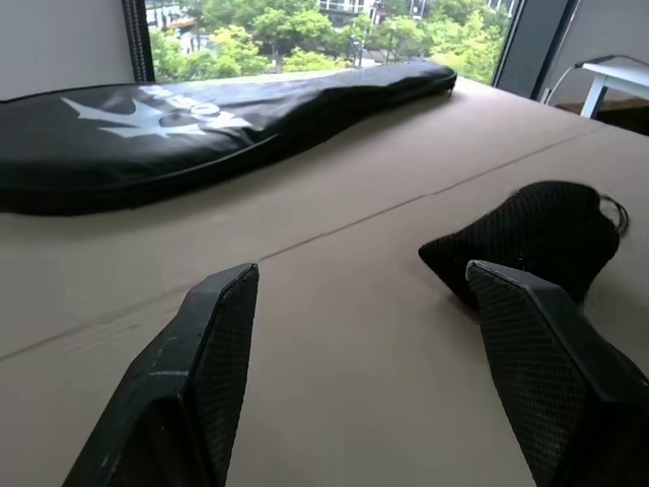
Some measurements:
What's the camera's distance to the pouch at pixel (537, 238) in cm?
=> Around 22 centimetres.
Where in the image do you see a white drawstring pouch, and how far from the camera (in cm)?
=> Not found.
